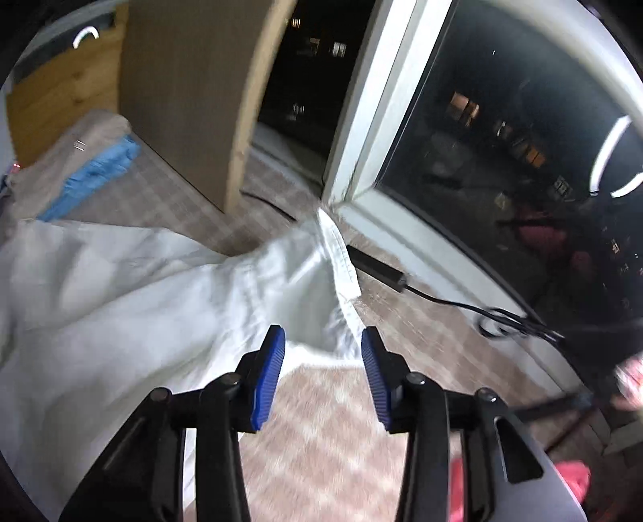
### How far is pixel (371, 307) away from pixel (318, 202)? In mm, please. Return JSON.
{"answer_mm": 144}

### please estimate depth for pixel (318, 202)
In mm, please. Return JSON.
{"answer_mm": 295}

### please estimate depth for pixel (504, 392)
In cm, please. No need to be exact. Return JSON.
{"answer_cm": 19}

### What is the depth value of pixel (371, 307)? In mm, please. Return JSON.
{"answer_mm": 226}

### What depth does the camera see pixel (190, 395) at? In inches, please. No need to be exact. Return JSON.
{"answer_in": 3}

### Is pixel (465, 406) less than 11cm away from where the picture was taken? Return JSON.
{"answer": true}

